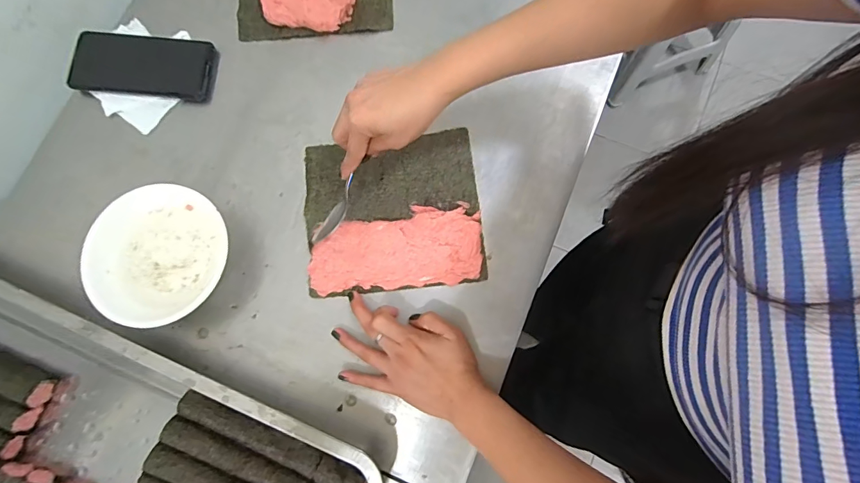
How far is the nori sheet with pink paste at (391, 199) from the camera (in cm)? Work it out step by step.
Opposite edges: (303, 209), (479, 209)
Real size ≈ 19.8 cm
Size in the image = 479 - 303 = 176 px
Focal length ≈ 420 px
Depth = focal length · real size / size in the image = 420 · 19.8 / 176 = 47.2 cm
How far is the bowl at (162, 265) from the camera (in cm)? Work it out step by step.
Opposite edges: (80, 256), (227, 255)
Real size ≈ 15.8 cm
Size in the image = √((227 - 80)² + (256 - 255)²) = 147 px
Depth = focal length · real size / size in the image = 420 · 15.8 / 147 = 45.1 cm
